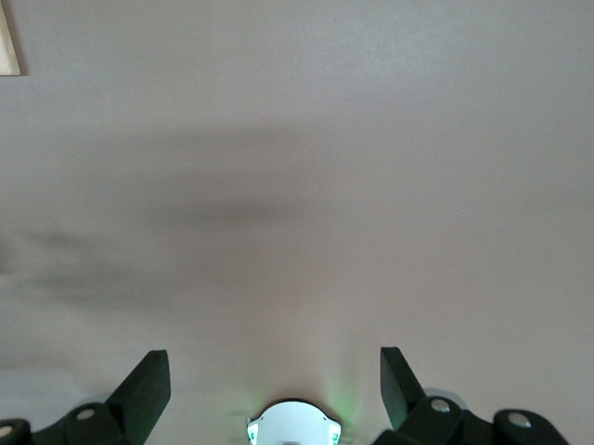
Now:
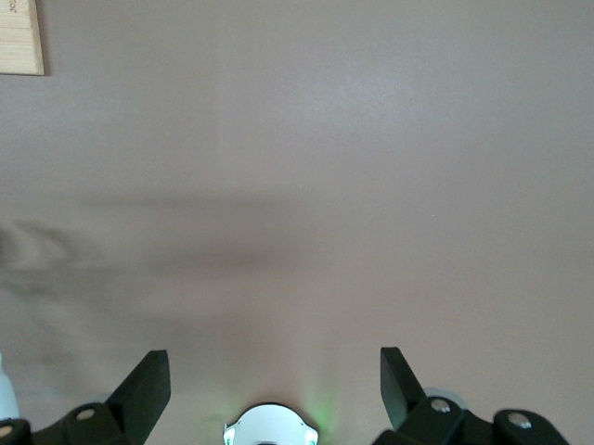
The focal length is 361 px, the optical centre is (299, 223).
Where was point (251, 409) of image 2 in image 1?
[273, 406]
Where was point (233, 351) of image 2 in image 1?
[252, 353]
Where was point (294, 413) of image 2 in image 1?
[316, 408]
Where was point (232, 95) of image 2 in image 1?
[233, 86]
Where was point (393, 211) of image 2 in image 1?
[418, 208]
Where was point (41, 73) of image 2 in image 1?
[16, 73]
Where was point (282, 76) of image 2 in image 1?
[289, 61]
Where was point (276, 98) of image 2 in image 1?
[283, 88]
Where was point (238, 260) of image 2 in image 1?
[251, 265]
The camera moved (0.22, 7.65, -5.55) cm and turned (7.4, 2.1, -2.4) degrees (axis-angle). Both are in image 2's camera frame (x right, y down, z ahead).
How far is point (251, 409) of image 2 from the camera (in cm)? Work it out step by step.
Same point in image 1: (273, 406)
Lens distortion: small
With the camera's turn undone = (273, 406) rotated by (-7.4, -2.1, 2.4) degrees = (248, 468)
Shift in y = 468 - 409 = 59 px
Pixels from centre = 468 - 223 = 245 px
Depth = (focal length × move down - pixels from centre × move ahead) / shift = (361 × 7.65 - 245 × (-5.55)) / 59 = (2761.65 - (-1359.75)) / 59 = 4121.4 / 59 = 69.9 cm
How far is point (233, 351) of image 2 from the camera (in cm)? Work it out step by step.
Same point in image 1: (252, 353)
Lens distortion: small
With the camera's turn undone = (252, 353) rotated by (-7.4, -2.1, 2.4) degrees = (229, 407)
Shift in y = 407 - 351 = 56 px
Pixels from centre = 407 - 223 = 184 px
Depth = (focal length × move down - pixels from centre × move ahead) / shift = (361 × 7.65 - 184 × (-5.55)) / 56 = (2761.65 - (-1021.2)) / 56 = 3782.85 / 56 = 67.6 cm
